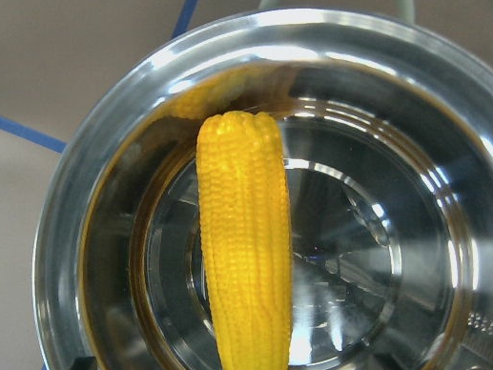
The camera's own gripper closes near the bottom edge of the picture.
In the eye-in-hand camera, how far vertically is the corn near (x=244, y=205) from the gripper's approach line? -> 5 cm up
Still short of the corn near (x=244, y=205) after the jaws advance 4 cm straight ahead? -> yes
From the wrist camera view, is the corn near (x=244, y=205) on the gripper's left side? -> no
